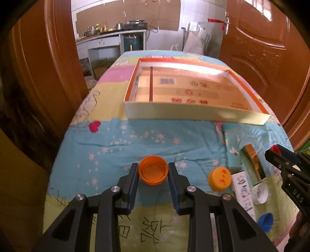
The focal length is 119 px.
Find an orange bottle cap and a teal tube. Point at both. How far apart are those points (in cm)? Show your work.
Orange bottle cap: pixel (153, 173), depth ≈ 11.8 cm
Teal tube: pixel (231, 143), depth ≈ 14.7 cm
Offset across the image ≈ 11.8 cm
Depth offset = 14.7 - 11.8 = 2.9 cm
Total distance = √(offset across the image² + depth offset²) = √(11.8² + 2.9²) = 12.2 cm
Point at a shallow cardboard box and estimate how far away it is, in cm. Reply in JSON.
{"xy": [193, 113], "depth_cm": 17.4}
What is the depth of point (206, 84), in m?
0.256
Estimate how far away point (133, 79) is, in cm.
22.4
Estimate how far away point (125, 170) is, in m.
0.132
